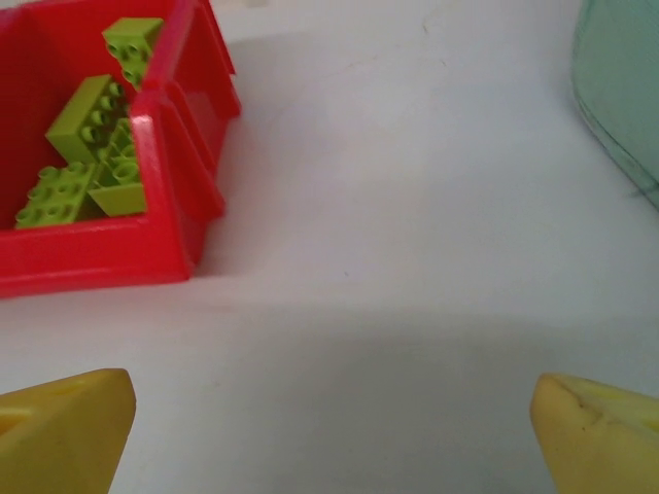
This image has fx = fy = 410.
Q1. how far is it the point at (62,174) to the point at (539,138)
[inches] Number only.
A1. 10.3

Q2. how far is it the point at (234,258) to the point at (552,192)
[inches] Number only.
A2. 6.1

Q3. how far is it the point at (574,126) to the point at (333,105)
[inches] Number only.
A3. 5.5

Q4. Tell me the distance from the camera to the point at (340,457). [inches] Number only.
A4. 5.4

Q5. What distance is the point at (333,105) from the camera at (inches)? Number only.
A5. 10.3

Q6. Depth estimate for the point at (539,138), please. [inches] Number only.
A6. 8.4

